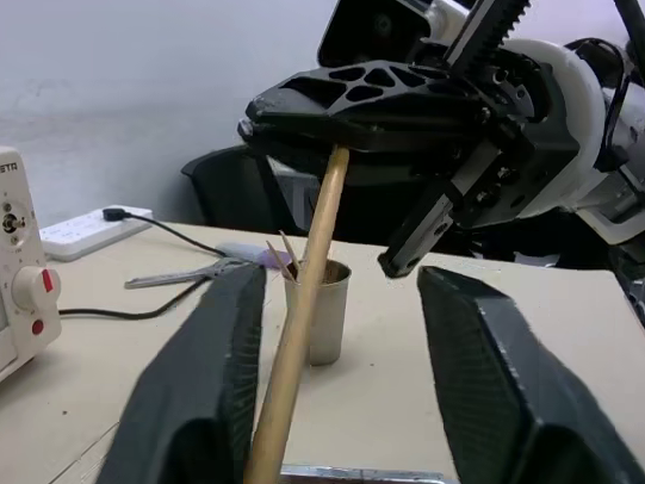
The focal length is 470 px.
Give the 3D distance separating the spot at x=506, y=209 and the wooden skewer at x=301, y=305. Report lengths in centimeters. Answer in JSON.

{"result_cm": 10.8}

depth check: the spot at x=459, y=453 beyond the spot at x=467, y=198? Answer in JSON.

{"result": false}

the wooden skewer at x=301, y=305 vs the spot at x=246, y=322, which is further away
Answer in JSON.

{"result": "wooden skewer at x=301, y=305"}

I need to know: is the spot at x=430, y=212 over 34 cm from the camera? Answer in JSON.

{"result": false}

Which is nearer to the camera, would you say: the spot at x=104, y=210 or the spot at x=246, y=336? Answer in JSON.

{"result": "spot at x=246, y=336"}

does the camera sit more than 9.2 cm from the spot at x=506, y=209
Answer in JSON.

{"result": true}

